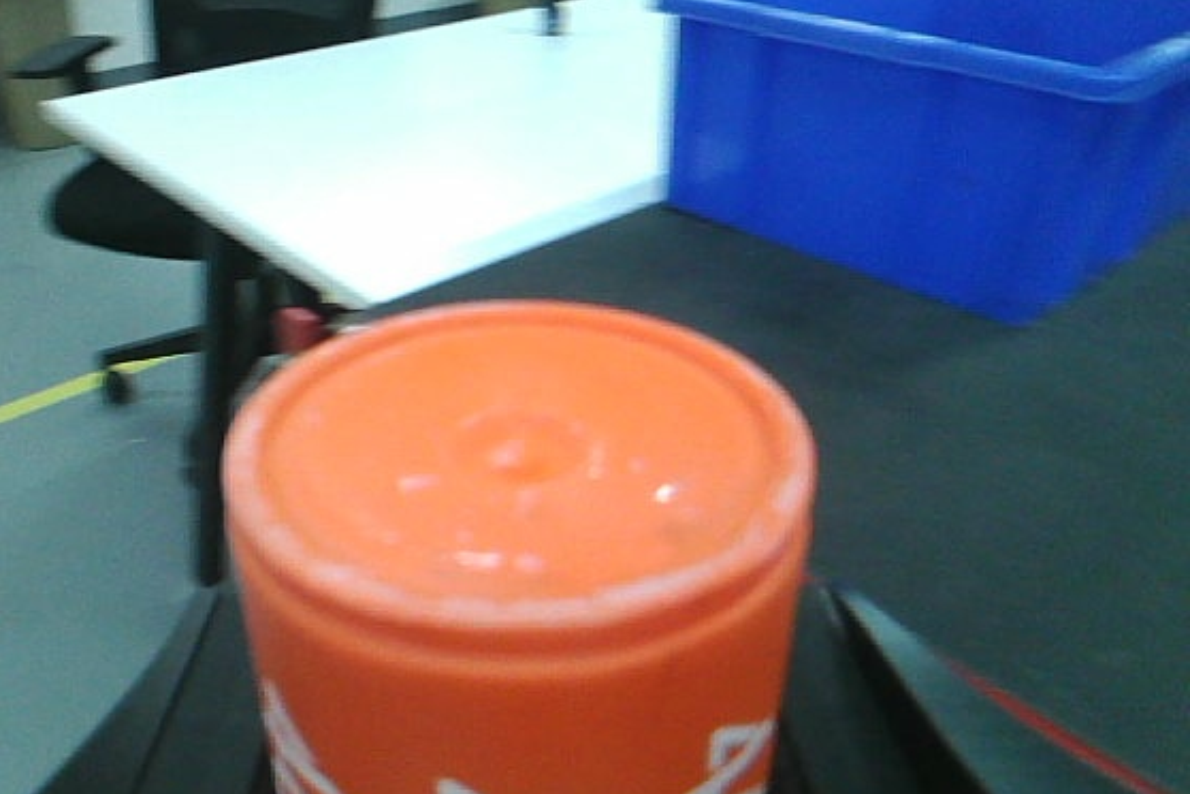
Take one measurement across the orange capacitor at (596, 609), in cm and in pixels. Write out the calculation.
Actual size ≈ 4.1 cm
Opposite edges: (242, 609), (796, 609)
Size in the image = 796 - 242 = 554 px
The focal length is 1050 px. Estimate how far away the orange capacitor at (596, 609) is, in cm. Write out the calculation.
Distance = focal length * actual size / size in the image = 1050 * 4.1 / 554 = 7.8 cm
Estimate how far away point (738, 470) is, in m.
0.080
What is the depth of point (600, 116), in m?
1.259
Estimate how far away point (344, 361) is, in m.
0.093
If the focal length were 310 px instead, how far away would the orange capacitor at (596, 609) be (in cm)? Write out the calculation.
Distance = focal length * actual size / size in the image = 310 * 4.1 / 554 = 2.3 cm
